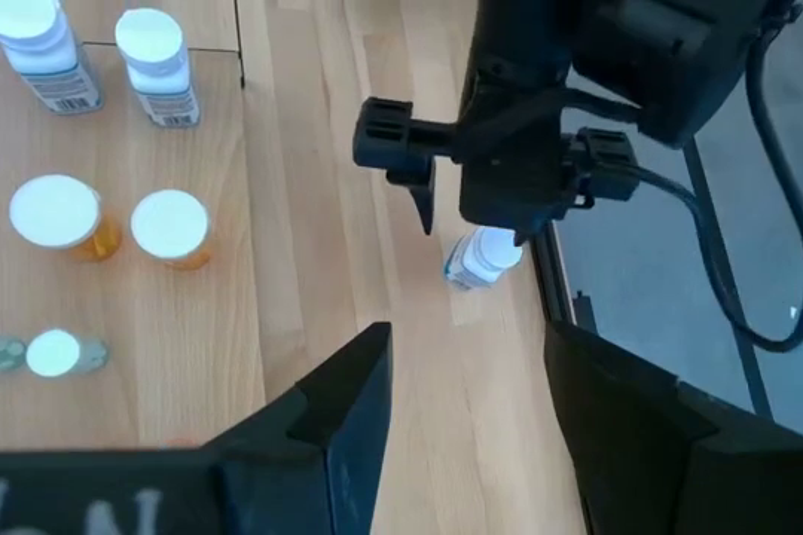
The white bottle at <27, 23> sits 35 cm from the gripper's fingertips.
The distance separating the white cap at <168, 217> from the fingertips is 27 cm.
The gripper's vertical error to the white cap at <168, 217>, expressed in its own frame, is 2 cm down.
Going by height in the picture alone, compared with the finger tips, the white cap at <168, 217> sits higher.
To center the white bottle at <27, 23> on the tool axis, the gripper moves 25 cm left and 9 cm up.
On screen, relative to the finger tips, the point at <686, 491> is lower.
